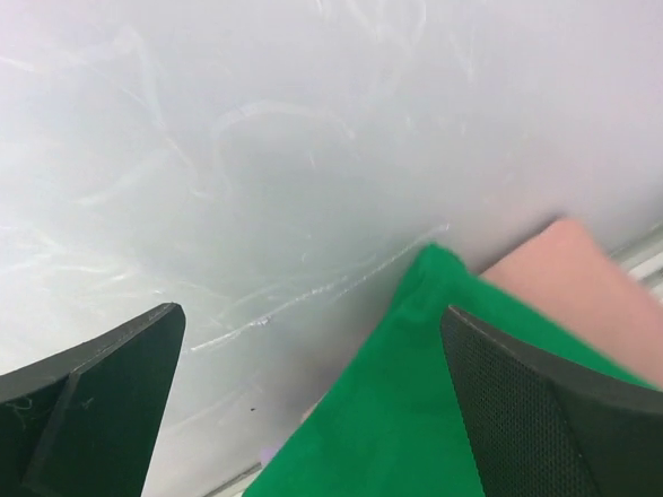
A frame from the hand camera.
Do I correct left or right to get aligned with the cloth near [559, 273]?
right

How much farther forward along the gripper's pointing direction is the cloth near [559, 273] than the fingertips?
about 7.8 cm

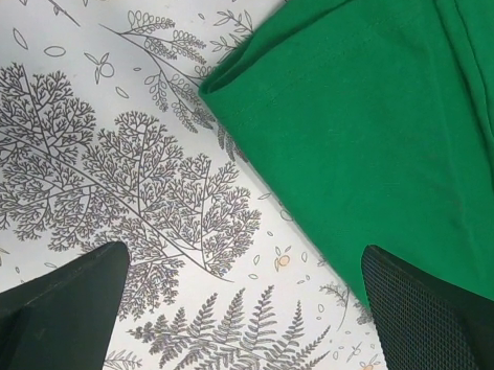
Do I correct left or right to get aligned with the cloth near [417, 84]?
right

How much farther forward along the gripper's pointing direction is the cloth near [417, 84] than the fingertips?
about 11.1 cm

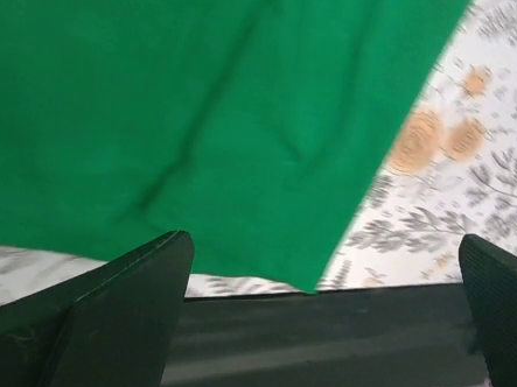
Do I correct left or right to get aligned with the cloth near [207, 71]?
left

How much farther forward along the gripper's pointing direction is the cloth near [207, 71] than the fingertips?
about 9.2 cm

